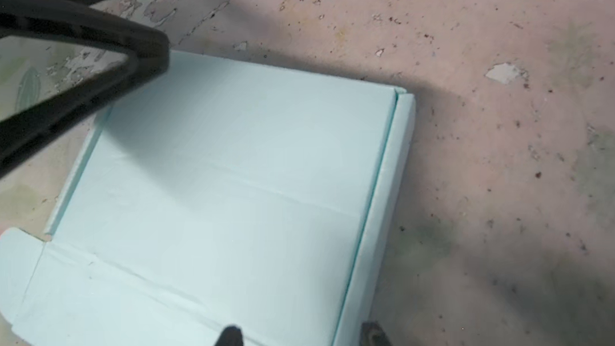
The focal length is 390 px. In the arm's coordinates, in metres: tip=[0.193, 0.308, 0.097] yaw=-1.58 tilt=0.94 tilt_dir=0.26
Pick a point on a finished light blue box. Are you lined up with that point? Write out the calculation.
Finished light blue box: at (222, 217)
Spot straight below the gripper: (334, 334)
Error right in the picture ≈ -0.045 m
Error up in the picture ≈ 0.040 m
Picture right, in the arm's axes = (cos(yaw), sin(yaw)) = (cos(-1.58), sin(-1.58)) = (-0.009, -1.000)
Picture up, in the arm's axes = (-sin(yaw), cos(yaw)) = (1.000, -0.009)
Move = error right * picture right + error up * picture up = -0.045 * (-0.009, -1.000) + 0.040 * (1.000, -0.009) = (0.040, 0.045) m
Goal = tip + move = (0.193, 0.308) + (0.040, 0.045) = (0.233, 0.353) m
Distance to move = sqrt(0.040^2 + 0.045^2) = 0.060 m
Lined up (within 0.02 m)? 0.060 >= 0.02, so no
